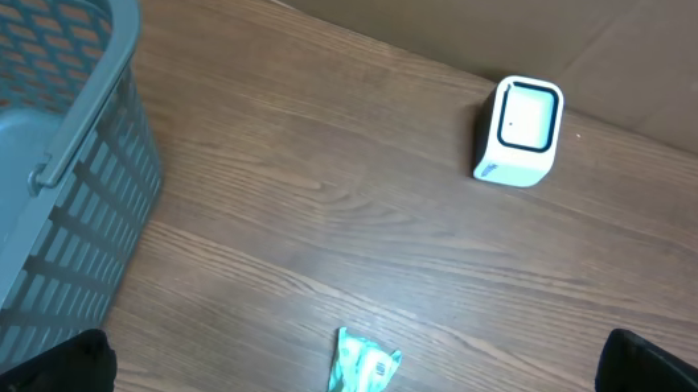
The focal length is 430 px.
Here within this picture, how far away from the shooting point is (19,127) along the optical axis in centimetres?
52.0

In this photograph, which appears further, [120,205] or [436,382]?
[436,382]

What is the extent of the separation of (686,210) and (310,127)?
0.561 meters

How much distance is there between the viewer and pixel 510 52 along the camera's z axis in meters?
0.616

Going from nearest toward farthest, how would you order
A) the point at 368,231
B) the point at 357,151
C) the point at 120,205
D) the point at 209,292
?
the point at 120,205 → the point at 209,292 → the point at 368,231 → the point at 357,151

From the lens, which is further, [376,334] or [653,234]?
[653,234]

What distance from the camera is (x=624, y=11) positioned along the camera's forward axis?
51.1 centimetres

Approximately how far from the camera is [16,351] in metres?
0.286

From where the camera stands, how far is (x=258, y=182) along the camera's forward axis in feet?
1.829

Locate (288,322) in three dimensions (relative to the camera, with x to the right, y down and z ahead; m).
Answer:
(-0.072, 0.151, 0.505)

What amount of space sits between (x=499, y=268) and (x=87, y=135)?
489mm

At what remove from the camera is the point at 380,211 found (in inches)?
22.39

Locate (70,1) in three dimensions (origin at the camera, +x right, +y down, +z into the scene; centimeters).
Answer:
(-22.2, -15.5, 33.3)

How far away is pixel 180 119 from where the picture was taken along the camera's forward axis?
0.570m

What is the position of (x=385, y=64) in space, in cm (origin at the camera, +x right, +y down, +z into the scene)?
(5.4, -19.8, 65.1)

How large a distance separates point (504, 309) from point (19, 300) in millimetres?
505

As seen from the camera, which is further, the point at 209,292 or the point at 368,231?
the point at 368,231

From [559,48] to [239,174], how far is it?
1.494 ft

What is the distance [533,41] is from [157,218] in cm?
54.2

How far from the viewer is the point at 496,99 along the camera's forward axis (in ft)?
1.845

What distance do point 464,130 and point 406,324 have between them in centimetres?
29.0

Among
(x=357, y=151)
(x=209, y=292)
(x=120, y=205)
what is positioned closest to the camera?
(x=120, y=205)

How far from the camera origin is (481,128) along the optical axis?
602 mm
